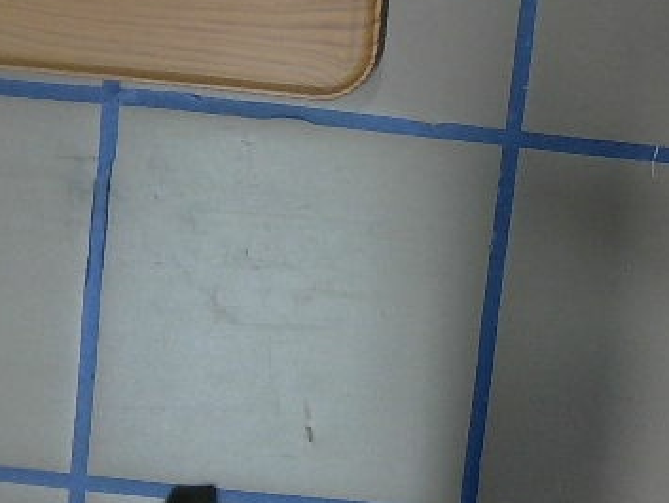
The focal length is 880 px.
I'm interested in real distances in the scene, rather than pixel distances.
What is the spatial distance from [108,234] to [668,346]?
1.140 feet

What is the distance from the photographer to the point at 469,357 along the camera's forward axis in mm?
539

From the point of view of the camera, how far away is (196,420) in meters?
0.557

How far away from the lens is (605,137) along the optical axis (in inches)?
20.19

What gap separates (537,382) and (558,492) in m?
0.071

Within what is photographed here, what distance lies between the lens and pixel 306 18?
51.3 centimetres

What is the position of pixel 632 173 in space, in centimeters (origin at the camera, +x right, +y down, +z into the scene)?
(18.0, -4.7, 51.5)

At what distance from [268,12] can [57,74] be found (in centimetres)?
13.0

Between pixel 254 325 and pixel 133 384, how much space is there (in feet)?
0.271

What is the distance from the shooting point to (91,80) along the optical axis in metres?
0.528

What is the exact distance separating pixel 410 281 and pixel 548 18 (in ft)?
0.587

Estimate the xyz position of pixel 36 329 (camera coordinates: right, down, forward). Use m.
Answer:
(-0.179, 0.046, 0.555)

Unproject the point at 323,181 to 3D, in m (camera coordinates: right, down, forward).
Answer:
(-0.007, -0.042, 0.528)

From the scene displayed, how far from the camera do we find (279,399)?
55.1 cm

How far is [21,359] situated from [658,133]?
1.343 feet

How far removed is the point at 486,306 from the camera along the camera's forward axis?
21.01 inches

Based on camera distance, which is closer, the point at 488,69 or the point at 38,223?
the point at 488,69

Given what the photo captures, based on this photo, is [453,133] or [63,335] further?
[63,335]

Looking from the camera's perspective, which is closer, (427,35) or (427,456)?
(427,35)

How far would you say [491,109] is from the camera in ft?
1.689

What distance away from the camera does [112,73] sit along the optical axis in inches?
20.74
